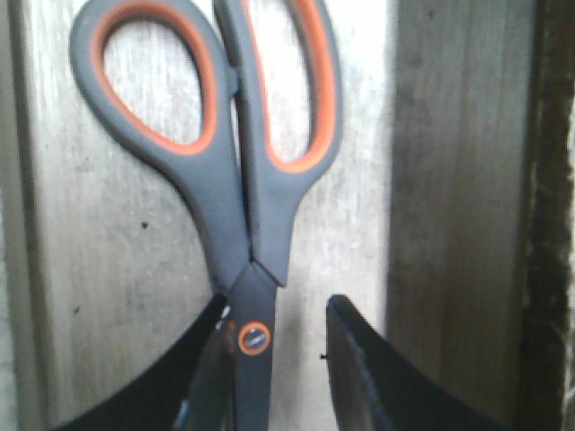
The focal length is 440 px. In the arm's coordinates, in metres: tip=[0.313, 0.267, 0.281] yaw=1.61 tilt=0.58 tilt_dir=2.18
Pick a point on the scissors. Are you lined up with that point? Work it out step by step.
Scissors: at (243, 225)
Going straight down, the gripper lands at: (255, 304)
Offset right in the picture ≈ -0.003 m
Offset up in the picture ≈ 0.025 m
Picture right, in the arm's axes = (cos(yaw), sin(yaw)) = (cos(1.61), sin(1.61)) = (-0.039, 0.999)
Picture up, in the arm's axes = (-sin(yaw), cos(yaw)) = (-0.999, -0.039)
Move = offset right × picture right + offset up × picture up = -0.003 × (-0.039, 0.999) + 0.025 × (-0.999, -0.039) = (-0.025, -0.004) m
New position = tip + move = (0.313, 0.267) + (-0.025, -0.004) = (0.288, 0.263) m
Distance to move = √((-0.025)² + (-0.004)²) = 0.025 m
Lined up (within 0.02 m)? 0.025 ≥ 0.02, so no
